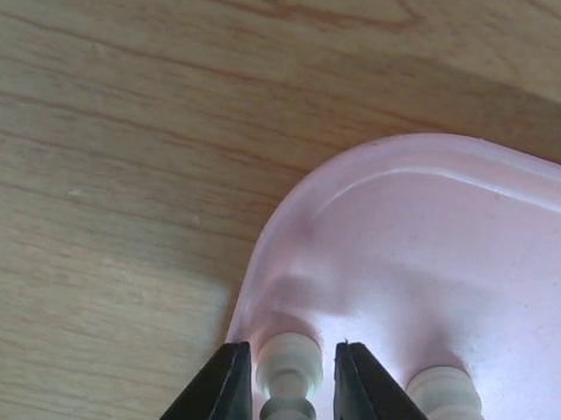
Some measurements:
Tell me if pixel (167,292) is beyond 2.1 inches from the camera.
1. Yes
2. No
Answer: 1. Yes
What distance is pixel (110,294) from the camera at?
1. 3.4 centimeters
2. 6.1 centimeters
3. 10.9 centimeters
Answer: 3. 10.9 centimeters
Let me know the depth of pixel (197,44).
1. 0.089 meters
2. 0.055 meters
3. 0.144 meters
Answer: 1. 0.089 meters
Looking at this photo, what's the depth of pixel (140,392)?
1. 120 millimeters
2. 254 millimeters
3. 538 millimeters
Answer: 1. 120 millimeters
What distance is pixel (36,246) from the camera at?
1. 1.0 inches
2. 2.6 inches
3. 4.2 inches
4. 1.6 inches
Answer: 3. 4.2 inches
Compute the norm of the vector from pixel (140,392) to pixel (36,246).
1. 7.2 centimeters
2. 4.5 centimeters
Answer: 2. 4.5 centimeters
